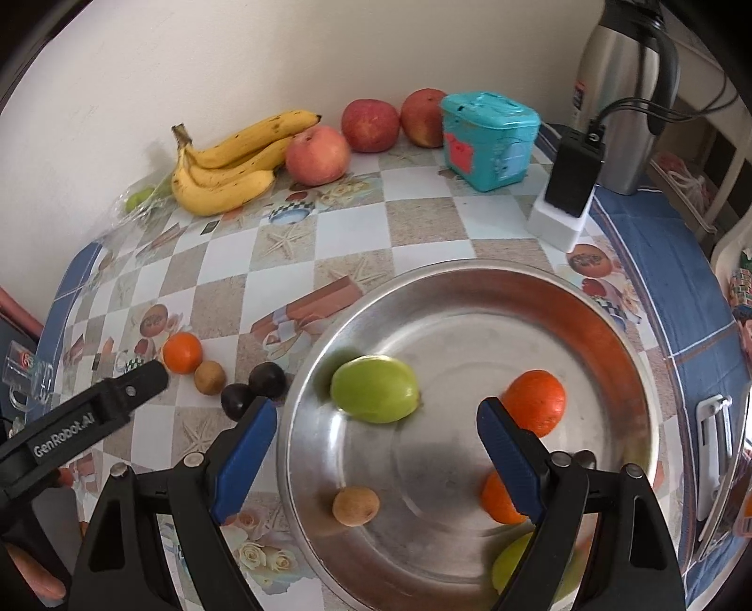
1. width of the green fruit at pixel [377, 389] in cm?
around 4.9 centimetres
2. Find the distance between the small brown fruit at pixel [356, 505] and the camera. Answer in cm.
around 13.3 centimetres
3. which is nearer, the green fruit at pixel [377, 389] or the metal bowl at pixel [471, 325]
the green fruit
